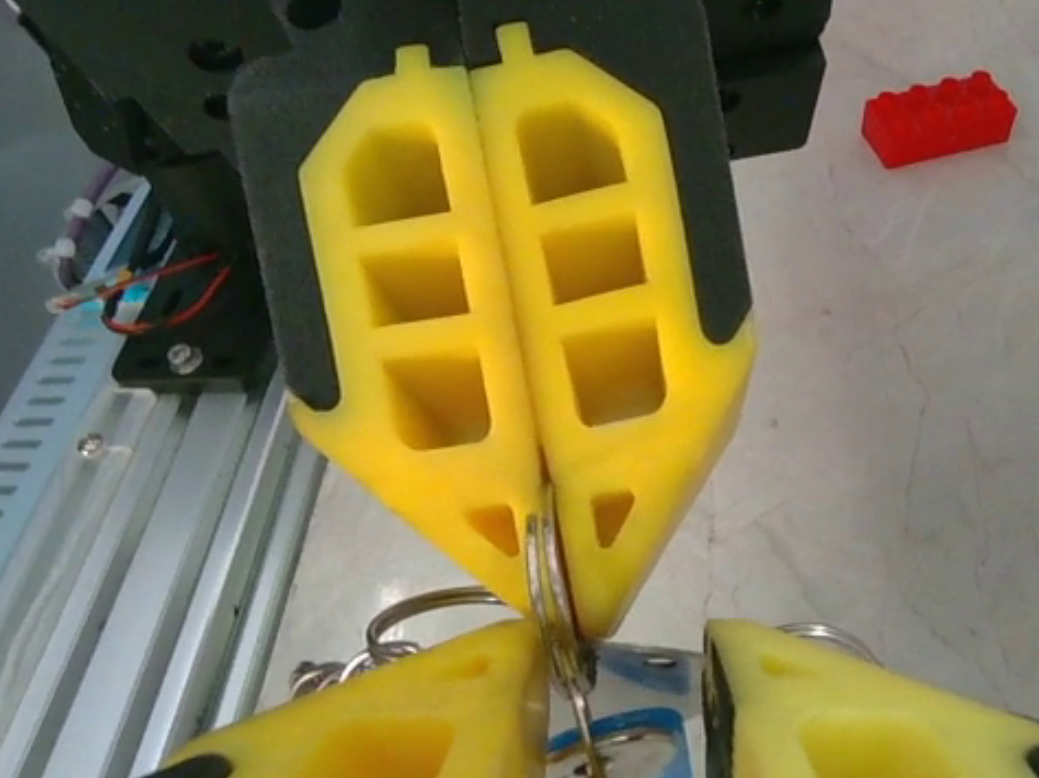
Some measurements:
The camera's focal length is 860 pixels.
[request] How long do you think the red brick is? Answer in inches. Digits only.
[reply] 2.8
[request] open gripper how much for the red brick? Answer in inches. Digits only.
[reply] 1.4
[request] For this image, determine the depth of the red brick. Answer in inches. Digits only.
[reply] 15.9
